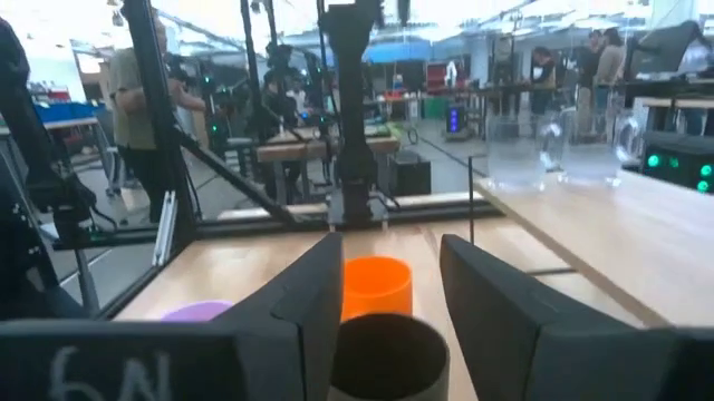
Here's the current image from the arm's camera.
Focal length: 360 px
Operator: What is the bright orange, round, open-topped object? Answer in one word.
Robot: Cup
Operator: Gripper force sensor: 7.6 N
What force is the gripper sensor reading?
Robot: The gripper force sensor reads 7.6 N.
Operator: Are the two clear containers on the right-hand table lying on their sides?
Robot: No, they're standing upright.
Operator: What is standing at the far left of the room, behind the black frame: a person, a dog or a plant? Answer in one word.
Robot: Person
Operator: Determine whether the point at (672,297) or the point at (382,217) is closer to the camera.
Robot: The point at (672,297)
